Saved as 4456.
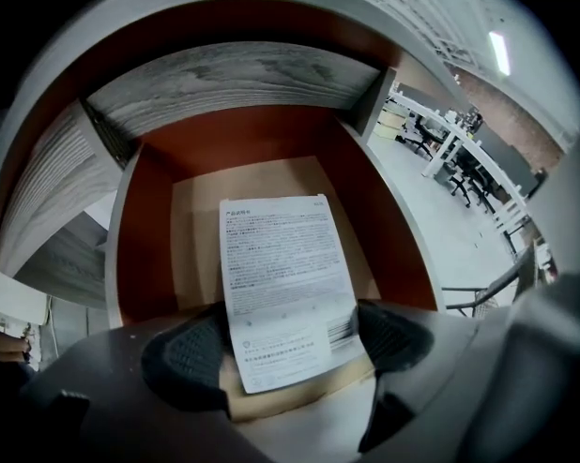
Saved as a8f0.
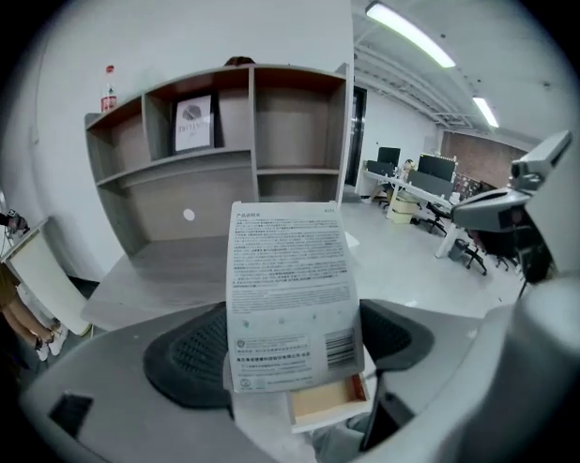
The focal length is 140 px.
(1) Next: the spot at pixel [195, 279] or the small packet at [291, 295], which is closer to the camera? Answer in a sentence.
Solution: It's the small packet at [291, 295].
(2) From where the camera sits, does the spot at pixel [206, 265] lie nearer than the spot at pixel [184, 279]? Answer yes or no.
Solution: no
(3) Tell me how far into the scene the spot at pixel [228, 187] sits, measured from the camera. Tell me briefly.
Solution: Looks like 19.7 inches.
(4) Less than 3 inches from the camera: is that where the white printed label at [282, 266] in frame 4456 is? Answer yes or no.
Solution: no
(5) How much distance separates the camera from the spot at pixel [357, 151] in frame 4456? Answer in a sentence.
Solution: Its depth is about 4.3 inches.
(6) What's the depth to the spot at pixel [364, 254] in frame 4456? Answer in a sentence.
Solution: The depth is 5.2 inches.
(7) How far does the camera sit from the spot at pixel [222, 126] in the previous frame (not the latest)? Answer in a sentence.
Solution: I'd estimate 4.1 inches.
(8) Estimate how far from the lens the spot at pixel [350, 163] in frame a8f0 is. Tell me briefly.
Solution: Close to 128.0 inches.
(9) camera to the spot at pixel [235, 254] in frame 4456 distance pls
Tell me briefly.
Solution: Around 3.6 inches.
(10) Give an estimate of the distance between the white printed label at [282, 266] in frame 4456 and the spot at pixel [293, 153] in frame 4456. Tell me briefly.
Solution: Roughly 5.6 inches in a straight line.
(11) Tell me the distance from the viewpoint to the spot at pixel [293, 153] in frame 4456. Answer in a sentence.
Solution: It's roughly 6.5 inches from the lens.
